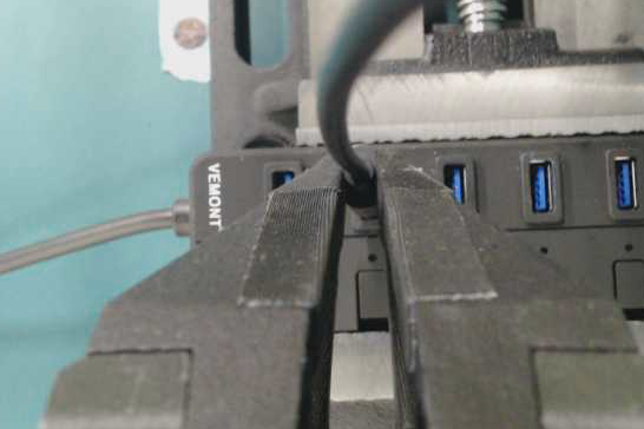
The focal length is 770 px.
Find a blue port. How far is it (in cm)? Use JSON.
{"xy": [541, 167], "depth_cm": 18.9}
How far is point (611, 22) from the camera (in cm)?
21.7
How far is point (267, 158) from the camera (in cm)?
18.7
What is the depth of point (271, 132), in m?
0.232
